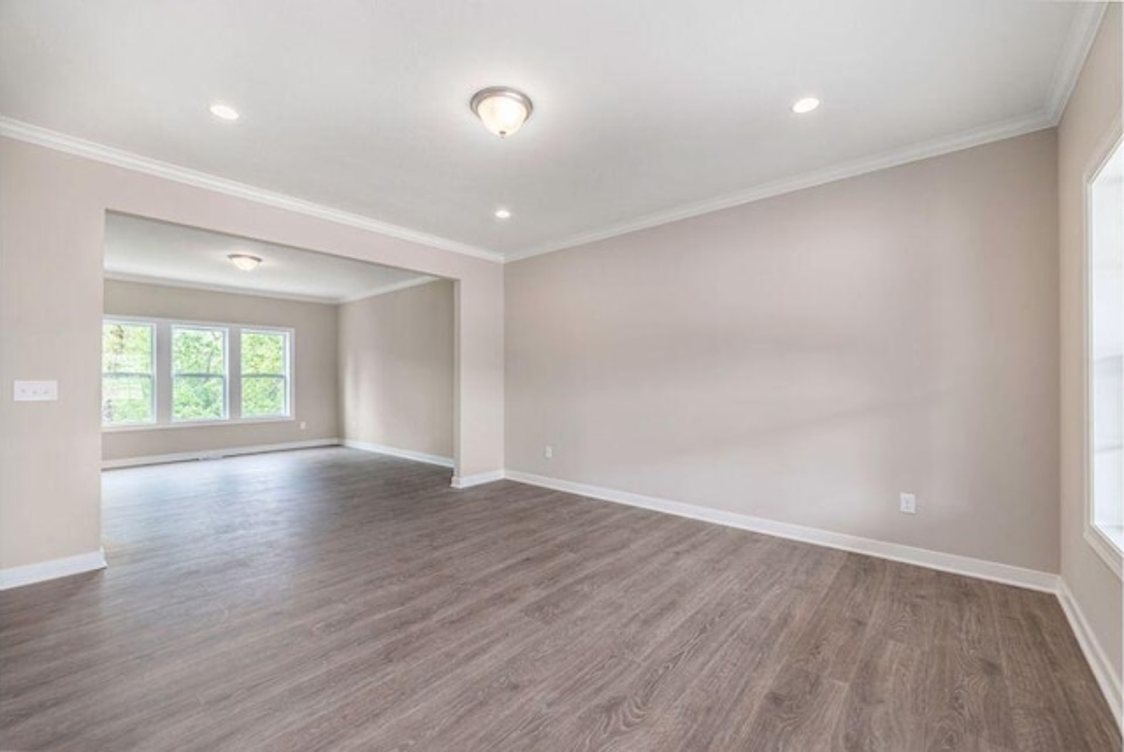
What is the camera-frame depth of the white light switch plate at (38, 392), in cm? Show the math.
Edges: (13, 391), (58, 391)
Real span parallel to the image plane ~ 27.5 cm
Apparent span = 58 - 13 = 45 px
Focal length ~ 460 px
Distance from the camera = focal length * real span / apparent span = 460 * 27.5 / 45 = 281.1 cm
